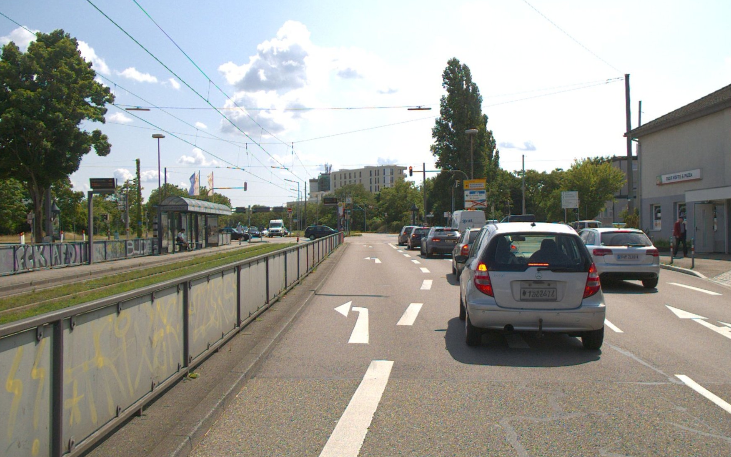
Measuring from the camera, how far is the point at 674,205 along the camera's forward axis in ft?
121

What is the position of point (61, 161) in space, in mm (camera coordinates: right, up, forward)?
(-18890, 4002, 42317)

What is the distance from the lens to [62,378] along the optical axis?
380cm

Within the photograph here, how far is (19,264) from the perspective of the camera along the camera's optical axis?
21892 millimetres

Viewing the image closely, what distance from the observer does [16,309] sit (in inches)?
568

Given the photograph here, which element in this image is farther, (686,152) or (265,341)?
(686,152)

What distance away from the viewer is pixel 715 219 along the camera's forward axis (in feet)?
99.5

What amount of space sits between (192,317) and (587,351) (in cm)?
489

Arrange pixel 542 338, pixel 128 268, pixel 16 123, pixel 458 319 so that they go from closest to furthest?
pixel 542 338 < pixel 458 319 < pixel 128 268 < pixel 16 123

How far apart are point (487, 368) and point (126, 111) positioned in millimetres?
44515

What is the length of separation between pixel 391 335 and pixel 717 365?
4.14 metres

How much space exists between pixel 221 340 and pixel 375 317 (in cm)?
412

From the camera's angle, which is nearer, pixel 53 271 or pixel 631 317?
pixel 631 317

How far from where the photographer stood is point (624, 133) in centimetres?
4179

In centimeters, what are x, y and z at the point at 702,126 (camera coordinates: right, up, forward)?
(1702, 490, 3357)

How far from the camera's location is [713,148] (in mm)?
32538

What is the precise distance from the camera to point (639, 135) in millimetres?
40539

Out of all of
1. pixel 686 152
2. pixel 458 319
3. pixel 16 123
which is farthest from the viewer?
pixel 16 123

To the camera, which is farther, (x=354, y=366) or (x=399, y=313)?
(x=399, y=313)

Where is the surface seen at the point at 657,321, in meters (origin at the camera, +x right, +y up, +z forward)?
(4.83, -1.46, 11.03)

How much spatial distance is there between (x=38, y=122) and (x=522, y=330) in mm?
40354

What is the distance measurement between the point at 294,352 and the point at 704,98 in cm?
3688

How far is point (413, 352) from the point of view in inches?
323
